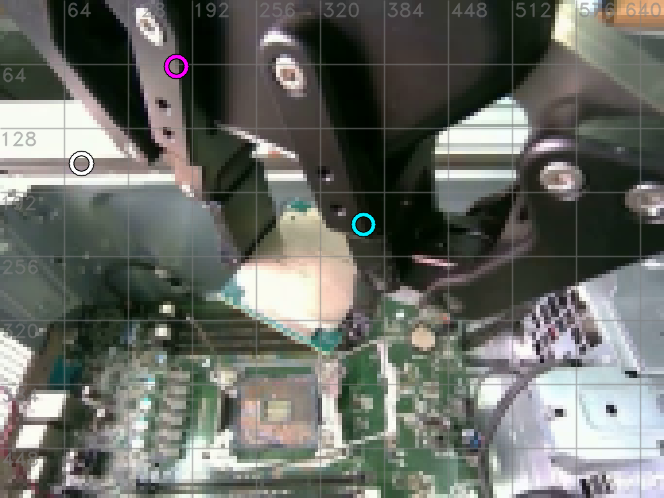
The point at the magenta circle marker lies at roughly 0.07 m from the camera.
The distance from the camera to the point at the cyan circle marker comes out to 0.09 m.
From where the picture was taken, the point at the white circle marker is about 0.22 m away.
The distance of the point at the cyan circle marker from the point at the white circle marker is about 0.20 m.
